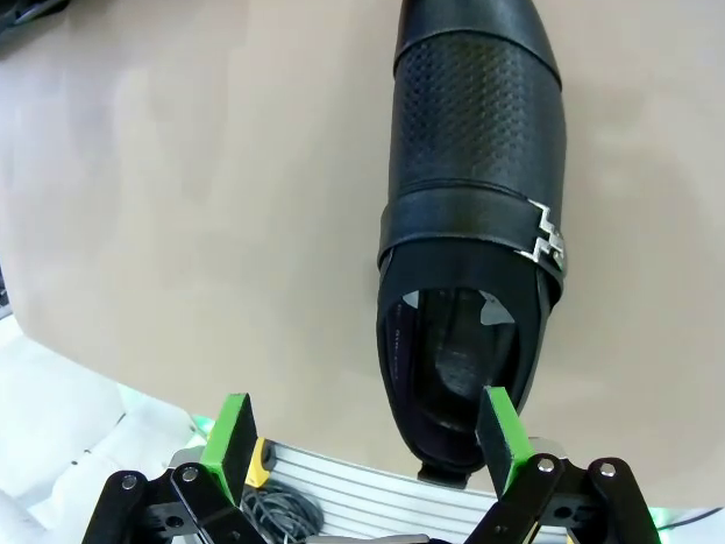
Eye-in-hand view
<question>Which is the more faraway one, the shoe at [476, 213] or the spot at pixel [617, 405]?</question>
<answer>the spot at pixel [617, 405]</answer>
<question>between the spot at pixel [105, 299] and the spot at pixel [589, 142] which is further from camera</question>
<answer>the spot at pixel [105, 299]</answer>
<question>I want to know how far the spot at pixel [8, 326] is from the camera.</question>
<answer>around 48.1 inches</answer>
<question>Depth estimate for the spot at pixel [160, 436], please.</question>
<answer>around 21.0 inches</answer>
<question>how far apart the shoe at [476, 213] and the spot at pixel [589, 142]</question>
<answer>around 4.2 inches</answer>
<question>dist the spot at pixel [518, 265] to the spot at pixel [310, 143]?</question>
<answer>around 6.2 inches</answer>
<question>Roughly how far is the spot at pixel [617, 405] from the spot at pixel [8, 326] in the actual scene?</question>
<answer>around 72.4 inches</answer>
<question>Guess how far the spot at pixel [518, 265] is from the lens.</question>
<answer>around 5.9 inches</answer>
